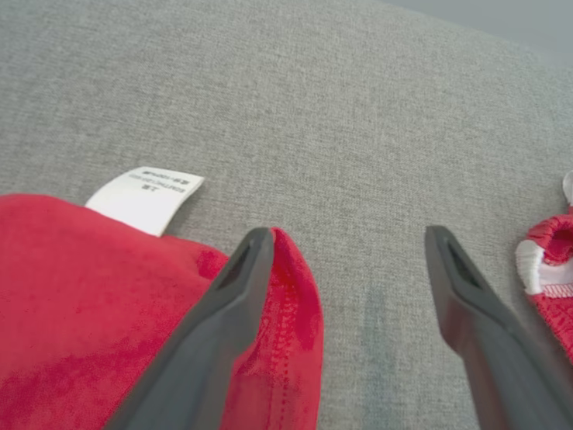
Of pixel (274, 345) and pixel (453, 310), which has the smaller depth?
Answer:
pixel (453, 310)
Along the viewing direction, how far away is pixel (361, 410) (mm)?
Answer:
134 millimeters
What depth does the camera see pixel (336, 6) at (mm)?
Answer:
237 millimeters
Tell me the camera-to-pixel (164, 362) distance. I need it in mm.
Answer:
68 millimeters
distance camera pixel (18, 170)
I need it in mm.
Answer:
147 millimeters
